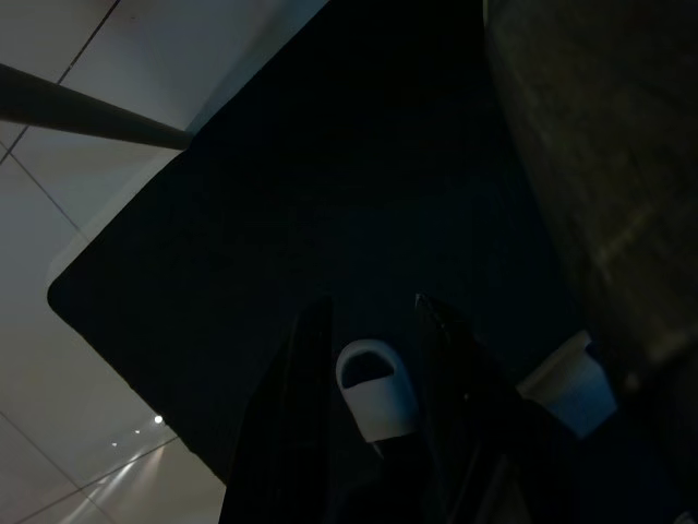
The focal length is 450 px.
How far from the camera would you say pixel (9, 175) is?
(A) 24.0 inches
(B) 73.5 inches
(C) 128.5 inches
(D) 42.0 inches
(A) 24.0 inches
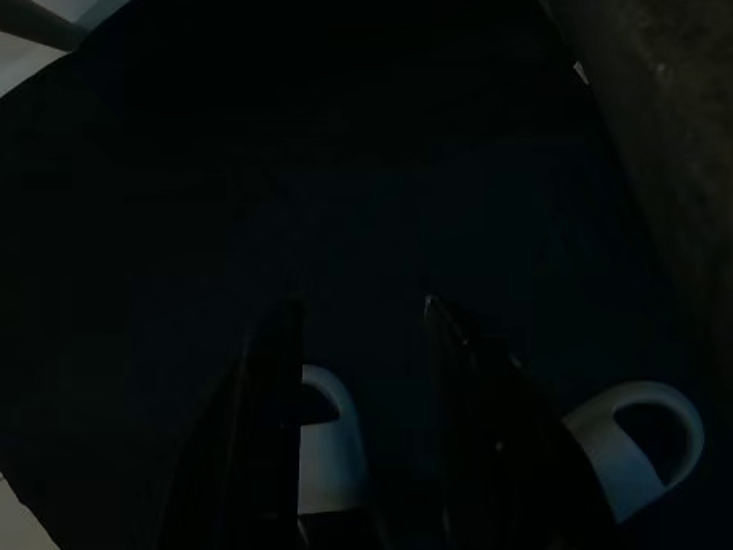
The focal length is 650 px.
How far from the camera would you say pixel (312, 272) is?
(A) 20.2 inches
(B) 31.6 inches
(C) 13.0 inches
(A) 20.2 inches
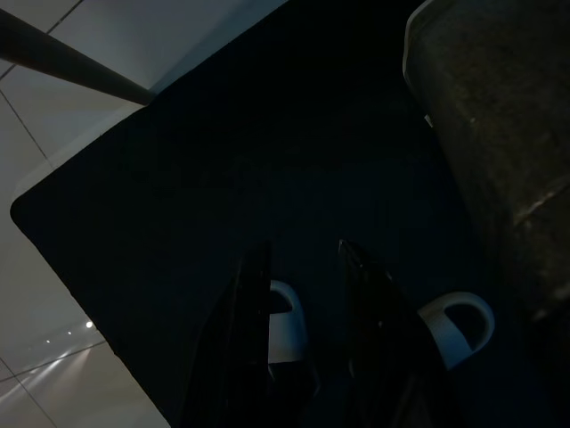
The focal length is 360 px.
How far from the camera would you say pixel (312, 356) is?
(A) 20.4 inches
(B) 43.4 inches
(A) 20.4 inches
